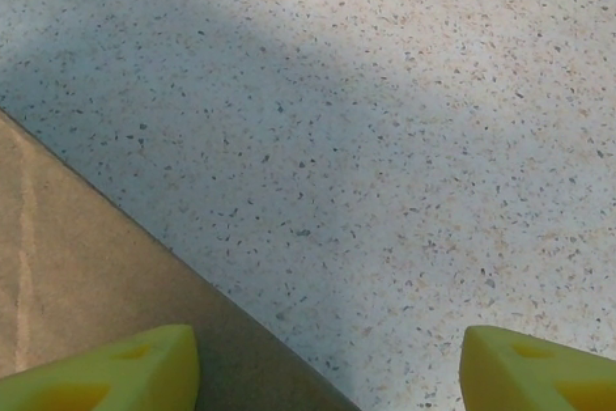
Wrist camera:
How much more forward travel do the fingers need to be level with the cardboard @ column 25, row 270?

1.6 cm.

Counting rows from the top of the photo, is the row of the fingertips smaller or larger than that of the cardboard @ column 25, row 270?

Larger.

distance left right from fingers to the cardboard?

Left: 6.3 cm.

